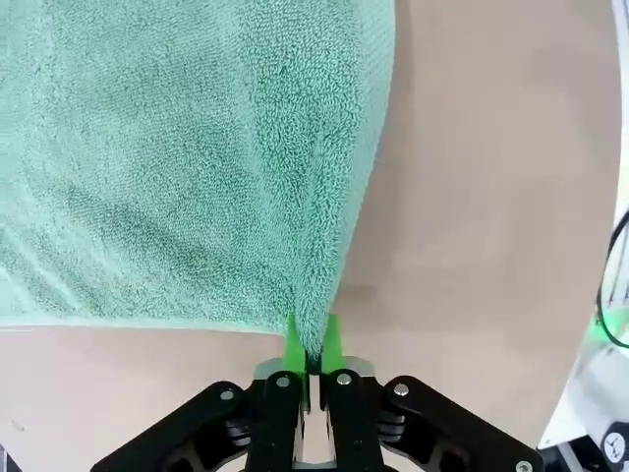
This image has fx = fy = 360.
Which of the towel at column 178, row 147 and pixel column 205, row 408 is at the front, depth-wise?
pixel column 205, row 408
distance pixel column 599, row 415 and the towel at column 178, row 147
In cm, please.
47.7 centimeters
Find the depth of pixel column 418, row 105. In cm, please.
13.6 centimeters
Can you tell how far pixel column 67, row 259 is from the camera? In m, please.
0.157 meters
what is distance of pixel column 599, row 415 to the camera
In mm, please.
280 millimeters
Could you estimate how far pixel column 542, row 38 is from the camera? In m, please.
0.119 meters
